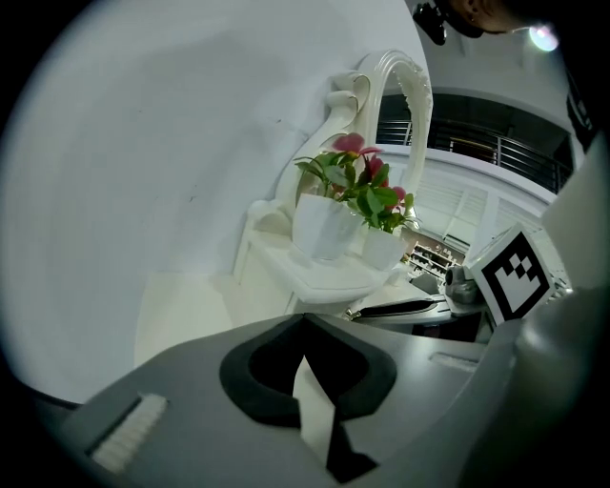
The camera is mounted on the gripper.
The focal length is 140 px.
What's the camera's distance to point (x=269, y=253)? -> 0.138 m
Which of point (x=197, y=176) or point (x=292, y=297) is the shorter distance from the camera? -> Point (x=292, y=297)
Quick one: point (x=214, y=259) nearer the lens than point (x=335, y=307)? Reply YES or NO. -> NO
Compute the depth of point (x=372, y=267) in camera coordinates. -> 0.240 m
